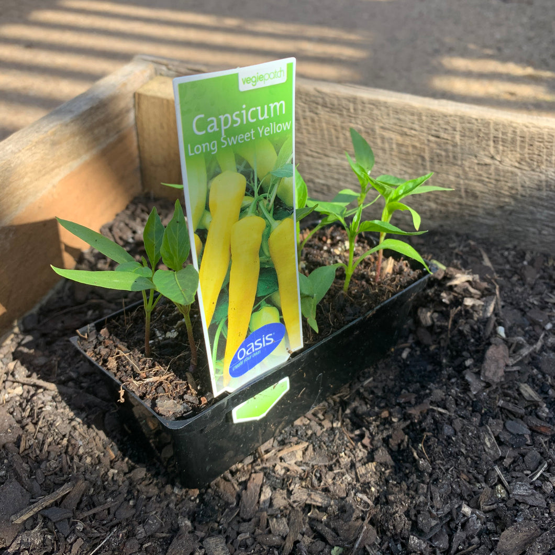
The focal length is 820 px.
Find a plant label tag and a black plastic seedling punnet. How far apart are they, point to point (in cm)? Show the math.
Plant label tag: at (243, 215), depth ≈ 32.0 cm
Black plastic seedling punnet: at (304, 393), depth ≈ 38.8 cm
Offset across the image ≈ 8.3 cm
Depth offset = 38.8 − 32.0 = 6.8 cm
Total distance = √(offset across the image² + depth offset²) = √(8.3² + 6.8²) = 10.7 cm
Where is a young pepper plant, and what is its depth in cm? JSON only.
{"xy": [146, 270], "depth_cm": 32.5}
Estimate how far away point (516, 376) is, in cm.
41.3
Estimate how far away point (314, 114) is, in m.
0.480
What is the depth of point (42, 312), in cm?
43.6
